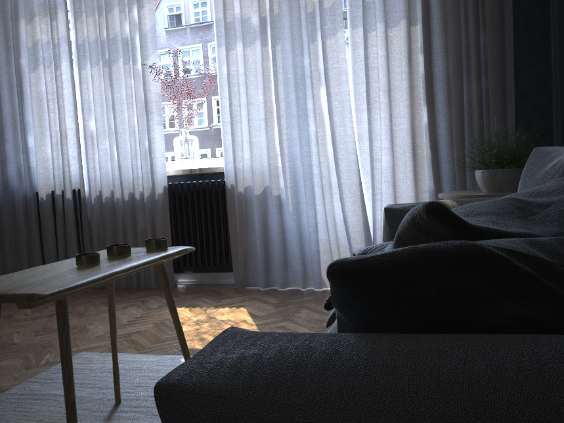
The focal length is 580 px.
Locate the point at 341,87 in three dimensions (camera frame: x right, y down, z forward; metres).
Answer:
(0.37, -0.77, 3.64)

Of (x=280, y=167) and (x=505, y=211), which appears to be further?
(x=280, y=167)

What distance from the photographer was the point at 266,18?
12.2ft

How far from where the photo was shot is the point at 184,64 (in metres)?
4.36

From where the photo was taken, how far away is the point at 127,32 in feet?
13.2

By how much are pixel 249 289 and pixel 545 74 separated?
7.44ft

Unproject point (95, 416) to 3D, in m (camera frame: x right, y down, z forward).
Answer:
(-0.61, 0.68, 1.90)

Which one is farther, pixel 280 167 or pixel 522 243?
pixel 280 167

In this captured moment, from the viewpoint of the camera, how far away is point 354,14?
3.61 meters

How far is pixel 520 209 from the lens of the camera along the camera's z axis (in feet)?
3.11

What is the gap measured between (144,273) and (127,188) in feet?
2.02

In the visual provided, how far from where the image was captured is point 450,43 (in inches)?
136

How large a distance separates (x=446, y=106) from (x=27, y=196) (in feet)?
10.1

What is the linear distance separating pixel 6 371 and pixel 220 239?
184cm

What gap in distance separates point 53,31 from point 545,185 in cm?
395

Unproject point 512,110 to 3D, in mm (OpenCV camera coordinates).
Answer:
(1344, -588, 3438)

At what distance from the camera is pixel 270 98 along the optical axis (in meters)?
3.75

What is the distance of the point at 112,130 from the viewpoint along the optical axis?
4.09 metres

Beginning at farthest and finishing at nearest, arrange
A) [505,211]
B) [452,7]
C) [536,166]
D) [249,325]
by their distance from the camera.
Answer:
[452,7]
[249,325]
[536,166]
[505,211]

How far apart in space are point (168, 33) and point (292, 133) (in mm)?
1386

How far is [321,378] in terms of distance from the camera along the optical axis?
50cm

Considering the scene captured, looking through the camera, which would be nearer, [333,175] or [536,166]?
[536,166]

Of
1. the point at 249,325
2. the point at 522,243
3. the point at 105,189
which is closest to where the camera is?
the point at 522,243
